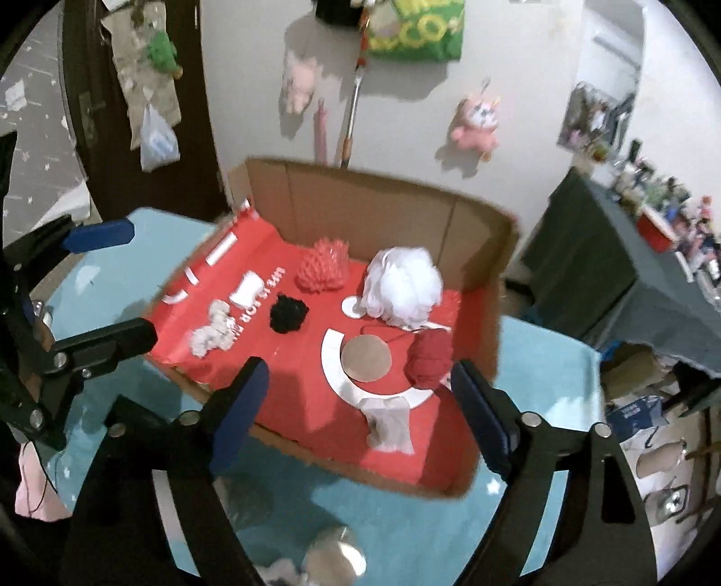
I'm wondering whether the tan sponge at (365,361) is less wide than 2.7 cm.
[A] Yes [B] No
[B]

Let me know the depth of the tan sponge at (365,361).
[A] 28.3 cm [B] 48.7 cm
[A]

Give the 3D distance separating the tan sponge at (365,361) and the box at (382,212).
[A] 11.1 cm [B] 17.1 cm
[B]

